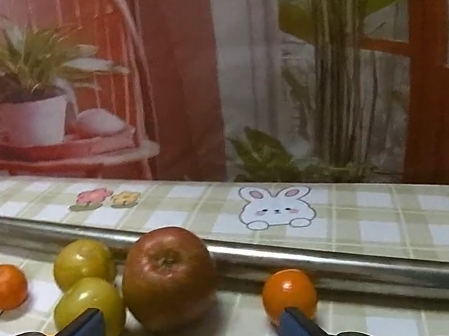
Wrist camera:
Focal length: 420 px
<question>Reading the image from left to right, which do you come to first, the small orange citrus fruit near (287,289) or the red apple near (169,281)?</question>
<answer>The red apple</answer>
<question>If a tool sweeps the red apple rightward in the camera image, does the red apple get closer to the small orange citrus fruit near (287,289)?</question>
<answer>Yes</answer>
